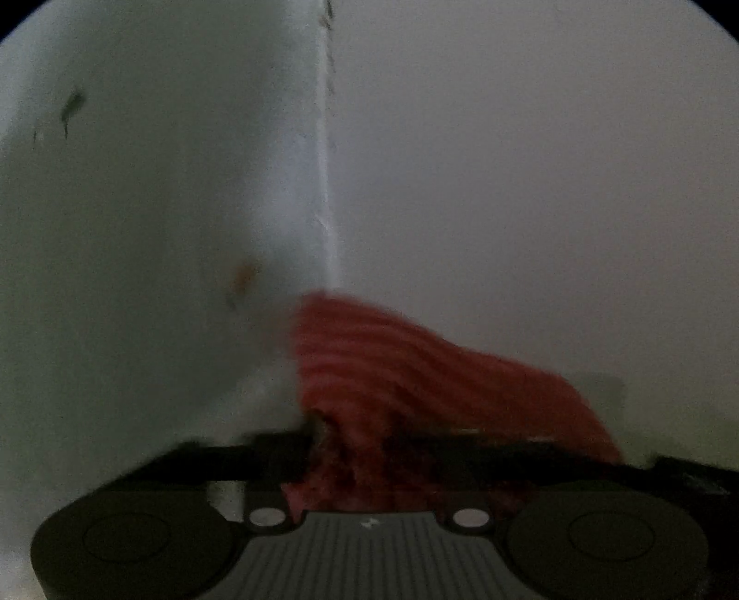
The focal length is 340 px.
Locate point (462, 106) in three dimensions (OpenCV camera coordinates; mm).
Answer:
(70, -162, 223)

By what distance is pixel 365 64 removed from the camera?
249mm

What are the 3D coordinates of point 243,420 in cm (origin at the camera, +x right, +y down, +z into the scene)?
(-15.8, 12.8, 38.7)

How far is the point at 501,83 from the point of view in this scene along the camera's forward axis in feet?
0.635

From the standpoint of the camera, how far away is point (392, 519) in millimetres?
56

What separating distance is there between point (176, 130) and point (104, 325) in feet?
0.547

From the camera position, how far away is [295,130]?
0.282 m

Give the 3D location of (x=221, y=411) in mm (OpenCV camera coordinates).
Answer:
(-183, 116, 378)

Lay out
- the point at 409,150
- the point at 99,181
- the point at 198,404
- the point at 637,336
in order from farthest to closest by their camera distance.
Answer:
the point at 198,404 → the point at 409,150 → the point at 637,336 → the point at 99,181

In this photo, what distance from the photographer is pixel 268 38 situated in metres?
0.208

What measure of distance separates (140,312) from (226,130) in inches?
6.66

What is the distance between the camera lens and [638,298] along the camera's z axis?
0.197 meters

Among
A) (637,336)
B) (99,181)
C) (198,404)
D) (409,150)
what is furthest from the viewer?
(198,404)

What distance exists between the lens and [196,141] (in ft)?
0.715

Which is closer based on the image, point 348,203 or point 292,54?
point 292,54

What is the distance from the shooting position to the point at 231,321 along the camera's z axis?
334mm

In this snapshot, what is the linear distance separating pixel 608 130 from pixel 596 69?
0.148 feet

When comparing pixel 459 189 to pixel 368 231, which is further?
pixel 368 231

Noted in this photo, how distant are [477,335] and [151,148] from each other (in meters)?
0.325

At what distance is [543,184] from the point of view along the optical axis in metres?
0.214

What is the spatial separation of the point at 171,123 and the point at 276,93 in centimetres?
9.8

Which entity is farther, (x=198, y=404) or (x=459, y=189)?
(x=198, y=404)

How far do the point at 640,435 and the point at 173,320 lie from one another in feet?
1.470
